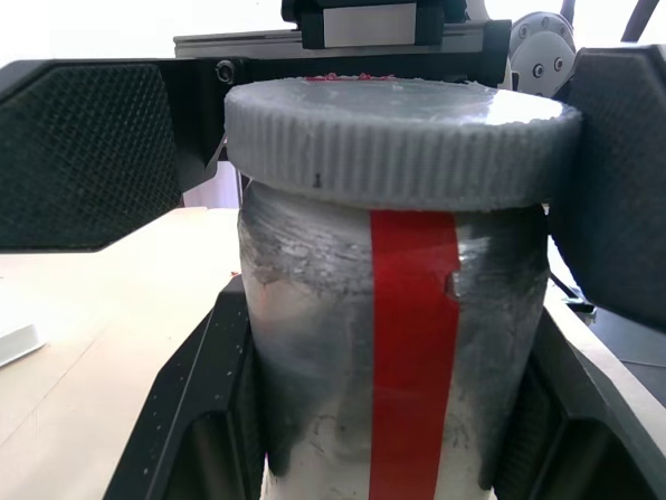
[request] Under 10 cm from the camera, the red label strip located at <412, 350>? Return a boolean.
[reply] true
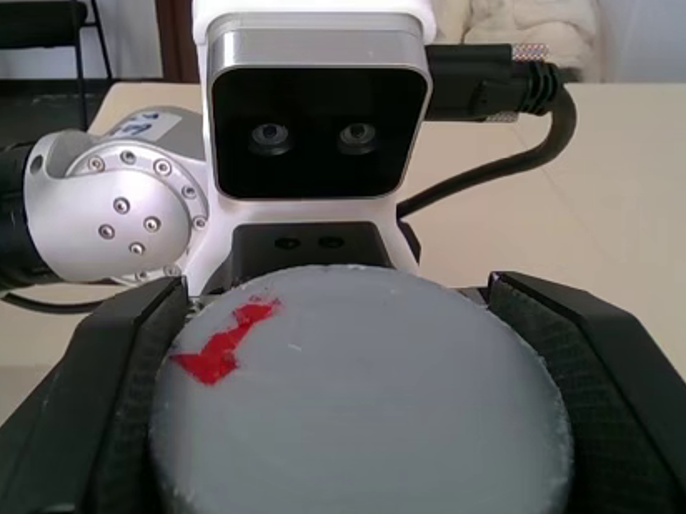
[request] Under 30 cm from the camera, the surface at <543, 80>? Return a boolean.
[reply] true
